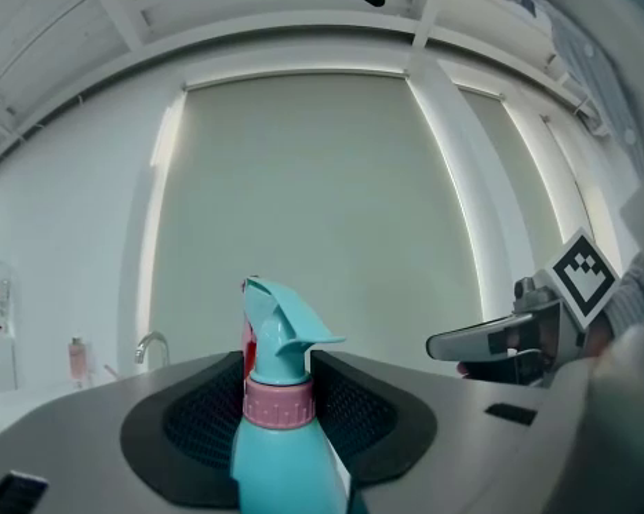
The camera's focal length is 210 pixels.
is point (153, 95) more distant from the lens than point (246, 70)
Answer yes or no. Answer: No.
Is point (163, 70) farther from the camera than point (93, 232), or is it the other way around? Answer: Point (163, 70).
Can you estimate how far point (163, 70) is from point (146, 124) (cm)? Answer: About 59.7 cm.
